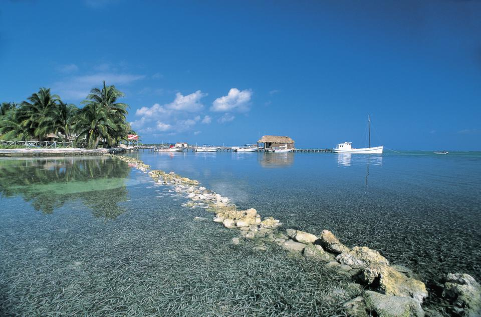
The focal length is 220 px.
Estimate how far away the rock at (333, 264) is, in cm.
480.5
